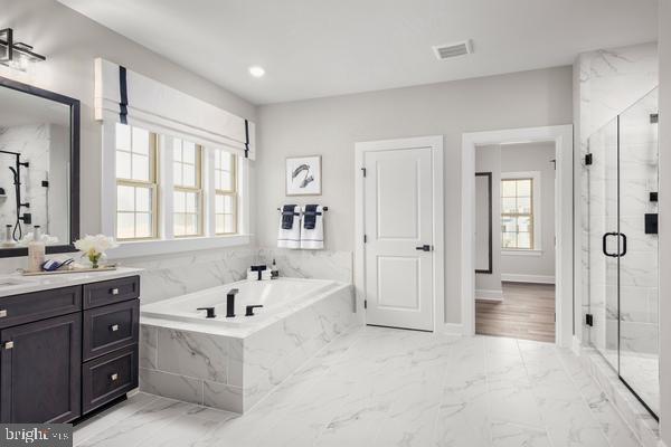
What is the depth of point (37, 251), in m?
2.171
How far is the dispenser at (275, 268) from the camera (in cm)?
447.3
